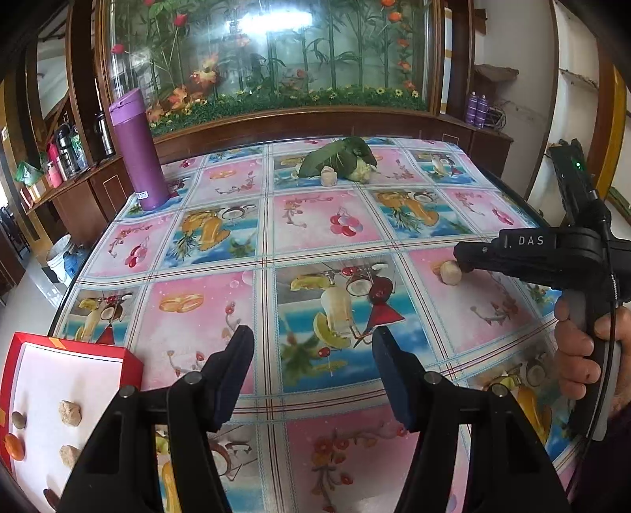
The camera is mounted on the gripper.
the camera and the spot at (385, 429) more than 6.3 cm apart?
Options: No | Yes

Yes

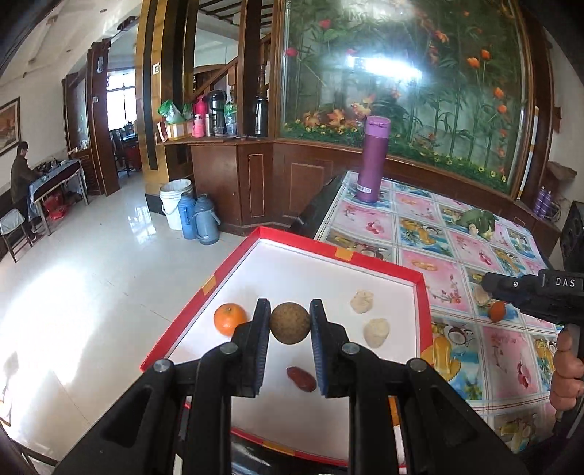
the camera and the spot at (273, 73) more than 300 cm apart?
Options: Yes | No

No

